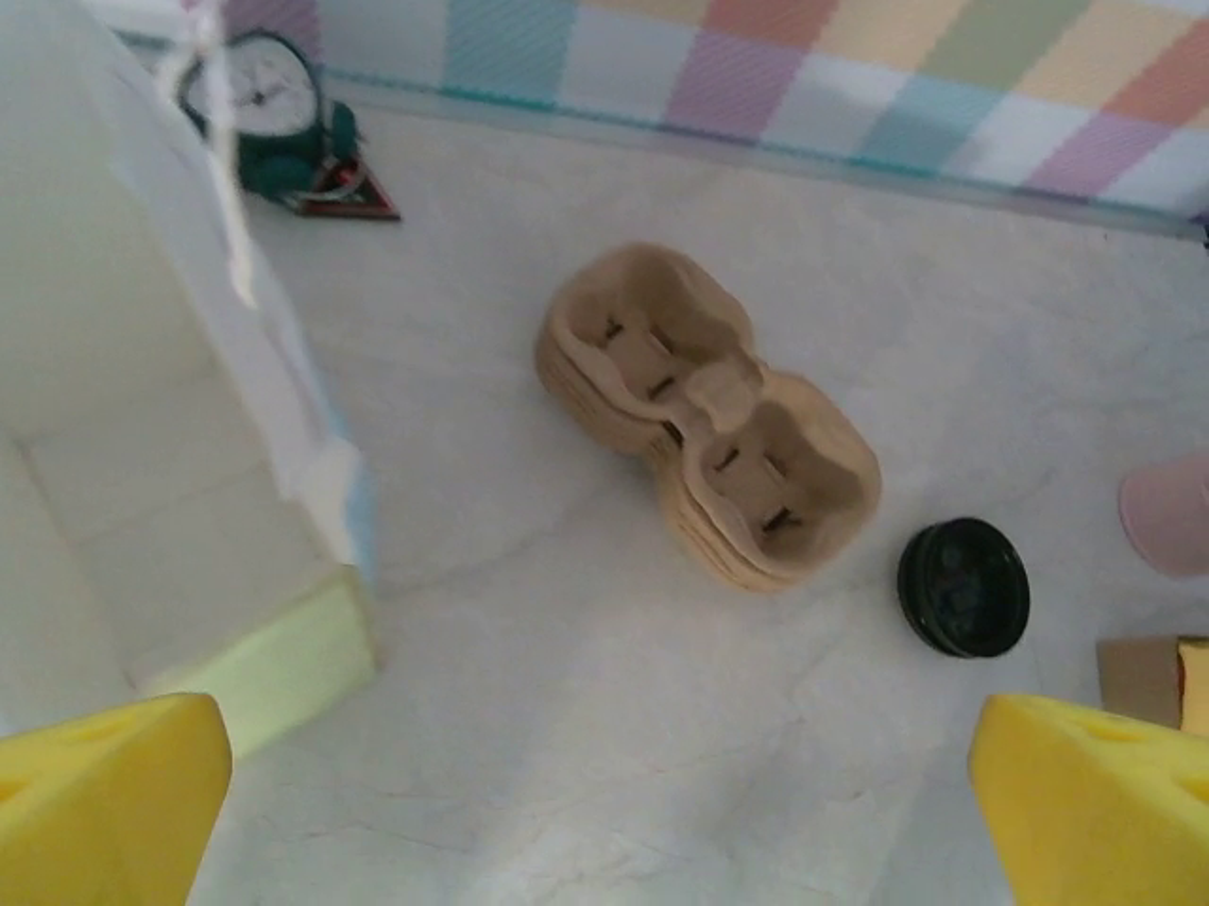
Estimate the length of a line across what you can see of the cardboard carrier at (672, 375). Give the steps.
Real size ≈ 21.0 cm
Edges: (579, 272), (834, 556)
Apparent size = sqrt((834 - 579)^2 + (556 - 272)^2) = 382 px
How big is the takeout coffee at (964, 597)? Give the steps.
Real size ≈ 8.9 cm
Edges: (948, 521), (978, 658)
Apparent size = sqrt((978 - 948)^2 + (658 - 521)^2) = 140 px
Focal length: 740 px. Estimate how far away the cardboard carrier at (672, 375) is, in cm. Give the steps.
Depth = focal length * real size / apparent size = 740 * 21.0 / 382 = 40.7 cm
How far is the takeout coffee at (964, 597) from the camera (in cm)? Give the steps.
Depth = focal length * real size / apparent size = 740 * 8.9 / 140 = 47.0 cm
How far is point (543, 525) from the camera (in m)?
0.458
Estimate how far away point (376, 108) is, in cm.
53.3
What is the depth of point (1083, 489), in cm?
57.0
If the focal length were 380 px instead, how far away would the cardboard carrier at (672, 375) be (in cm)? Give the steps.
Depth = focal length * real size / apparent size = 380 * 21.0 / 382 = 20.9 cm
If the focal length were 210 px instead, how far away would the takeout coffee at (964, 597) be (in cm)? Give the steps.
Depth = focal length * real size / apparent size = 210 * 8.9 / 140 = 13.3 cm
